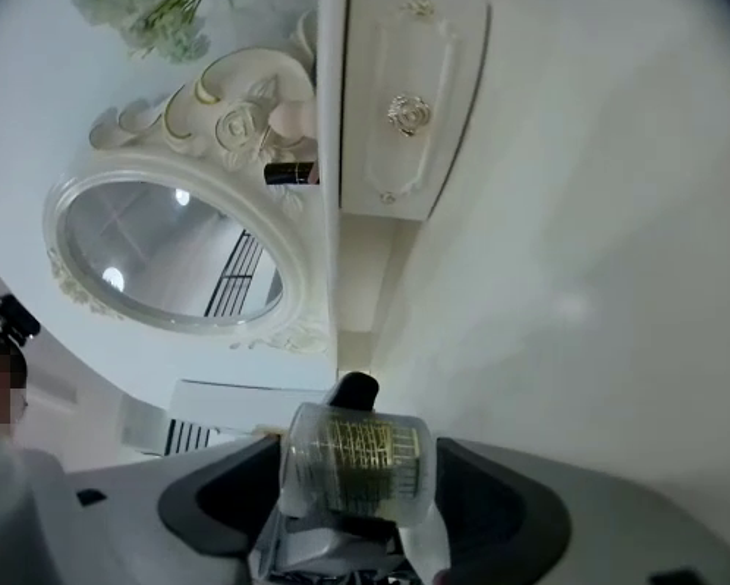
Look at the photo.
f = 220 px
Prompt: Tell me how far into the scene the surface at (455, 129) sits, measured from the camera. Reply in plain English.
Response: Seen from the camera, the surface at (455, 129) lies at a depth of 12.7 cm.

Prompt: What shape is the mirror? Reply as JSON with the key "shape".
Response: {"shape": "oval"}

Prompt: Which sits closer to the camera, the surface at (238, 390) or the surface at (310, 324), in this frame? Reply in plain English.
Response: Weighing the surface at (238, 390) against the surface at (310, 324) for camera distance, the nearer is the surface at (310, 324).

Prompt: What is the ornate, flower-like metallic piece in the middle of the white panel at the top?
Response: a drawer knob

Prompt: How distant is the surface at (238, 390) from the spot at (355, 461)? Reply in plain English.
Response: Going straight from the spot at (355, 461) to the surface at (238, 390) covers 139.4 cm.

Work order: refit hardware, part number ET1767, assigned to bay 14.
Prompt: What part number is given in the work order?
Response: ET1767

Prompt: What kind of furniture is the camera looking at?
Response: It is looking at an ornate white dressing table.

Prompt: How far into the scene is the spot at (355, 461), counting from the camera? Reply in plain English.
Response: Along the camera's viewing axis, the spot at (355, 461) is 8.5 cm out.

